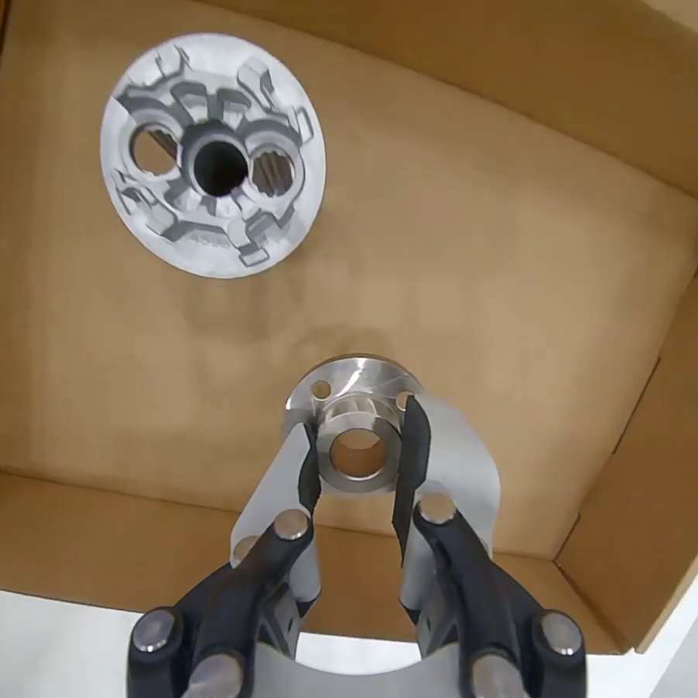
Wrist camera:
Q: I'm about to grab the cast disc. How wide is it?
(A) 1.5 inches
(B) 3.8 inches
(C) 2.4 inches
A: (C) 2.4 inches
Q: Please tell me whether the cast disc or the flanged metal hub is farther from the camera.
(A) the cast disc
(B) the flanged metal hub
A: (B) the flanged metal hub
